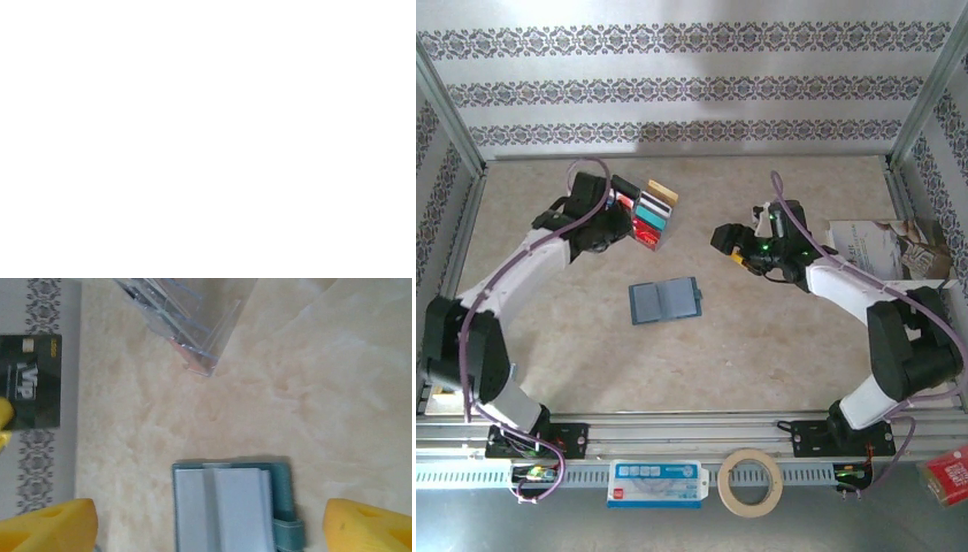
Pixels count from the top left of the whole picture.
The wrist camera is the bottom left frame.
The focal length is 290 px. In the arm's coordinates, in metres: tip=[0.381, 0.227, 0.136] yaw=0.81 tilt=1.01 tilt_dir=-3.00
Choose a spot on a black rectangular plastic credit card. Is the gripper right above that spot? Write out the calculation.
Black rectangular plastic credit card: pixel (26, 381)
Spot straight below the gripper: (373, 477)
Error right in the picture ~ -0.199 m
Error up in the picture ~ 0.070 m
Picture right, in the arm's axes = (cos(yaw), sin(yaw)) = (cos(0.81), sin(0.81)) = (0.689, 0.724)
Picture up, in the arm's axes = (-sin(yaw), cos(yaw)) = (-0.724, 0.689)
Move = error right * picture right + error up * picture up = -0.199 * (0.689, 0.724) + 0.070 * (-0.724, 0.689) = (-0.188, -0.096) m
Goal = tip + move = (0.381, 0.227) + (-0.188, -0.096) = (0.193, 0.131) m
Distance to move = sqrt((-0.188)**2 + (-0.096)**2) = 0.211 m
Lined up (within 0.02 m)? 0.211 >= 0.02, so no
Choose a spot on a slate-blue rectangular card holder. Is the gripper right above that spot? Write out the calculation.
Slate-blue rectangular card holder: pixel (227, 519)
Spot straight below the gripper: (373, 477)
Error right in the picture ~ -0.117 m
Error up in the picture ~ -0.048 m
Picture right, in the arm's axes = (cos(yaw), sin(yaw)) = (cos(0.81), sin(0.81)) = (0.689, 0.724)
Picture up, in the arm's axes = (-sin(yaw), cos(yaw)) = (-0.724, 0.689)
Move = error right * picture right + error up * picture up = -0.117 * (0.689, 0.724) + (-0.048) * (-0.724, 0.689) = (-0.046, -0.118) m
Goal = tip + move = (0.381, 0.227) + (-0.046, -0.118) = (0.335, 0.109) m
Distance to move = sqrt((-0.046)**2 + (-0.118)**2) = 0.127 m
Lined up (within 0.02 m)? 0.127 >= 0.02, so no
